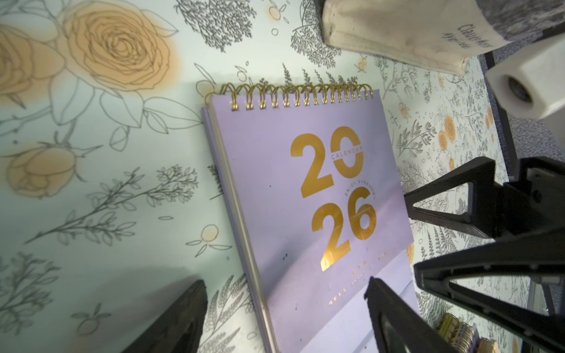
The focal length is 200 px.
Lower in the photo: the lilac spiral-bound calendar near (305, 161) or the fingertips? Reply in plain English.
In the photo, the fingertips appear lower than the lilac spiral-bound calendar near (305, 161).

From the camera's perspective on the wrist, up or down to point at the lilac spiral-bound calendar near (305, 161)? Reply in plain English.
Move up in the image.

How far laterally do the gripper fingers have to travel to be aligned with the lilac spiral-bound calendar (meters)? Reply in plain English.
Roughly 0.013 m right.

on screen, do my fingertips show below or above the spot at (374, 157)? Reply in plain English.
In the image, the fingertips are below the spot at (374, 157).

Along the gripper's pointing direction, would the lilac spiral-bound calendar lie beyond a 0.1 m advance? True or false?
False

